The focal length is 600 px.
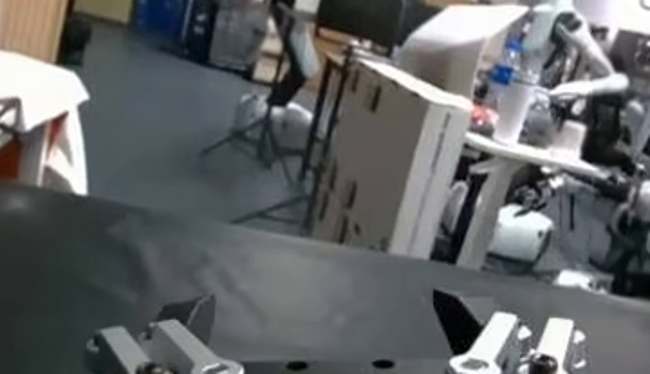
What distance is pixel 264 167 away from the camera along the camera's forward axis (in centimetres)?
347.1

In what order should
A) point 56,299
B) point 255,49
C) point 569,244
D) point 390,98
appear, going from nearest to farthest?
1. point 56,299
2. point 390,98
3. point 569,244
4. point 255,49

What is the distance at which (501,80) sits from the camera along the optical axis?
1.593 meters

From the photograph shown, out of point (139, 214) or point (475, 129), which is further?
point (475, 129)

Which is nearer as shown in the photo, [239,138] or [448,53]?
[448,53]

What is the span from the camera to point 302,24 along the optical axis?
3.623 m

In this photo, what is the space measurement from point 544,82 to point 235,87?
3096 mm

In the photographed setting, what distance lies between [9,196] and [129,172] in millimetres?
2393

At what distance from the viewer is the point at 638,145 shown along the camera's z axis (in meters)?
2.111

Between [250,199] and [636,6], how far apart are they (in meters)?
6.021

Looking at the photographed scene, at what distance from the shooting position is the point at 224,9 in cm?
602.1

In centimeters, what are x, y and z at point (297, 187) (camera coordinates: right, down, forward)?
(-16.0, -0.2, 330.9)

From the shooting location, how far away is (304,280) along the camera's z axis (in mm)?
555

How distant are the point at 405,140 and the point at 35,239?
1.063 metres

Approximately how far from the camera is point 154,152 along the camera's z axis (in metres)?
3.196

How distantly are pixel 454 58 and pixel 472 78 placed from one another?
0.517ft

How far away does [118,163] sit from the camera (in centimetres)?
290.9

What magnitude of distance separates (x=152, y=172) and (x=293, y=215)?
75.1cm

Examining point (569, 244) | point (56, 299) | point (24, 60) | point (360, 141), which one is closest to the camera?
point (56, 299)

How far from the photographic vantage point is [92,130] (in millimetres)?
3275

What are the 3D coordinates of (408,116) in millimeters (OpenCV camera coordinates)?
(202, -172, 1444)

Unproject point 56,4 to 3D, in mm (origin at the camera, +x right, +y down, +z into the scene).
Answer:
(-1075, -729, 2302)

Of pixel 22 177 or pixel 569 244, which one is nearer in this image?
pixel 22 177
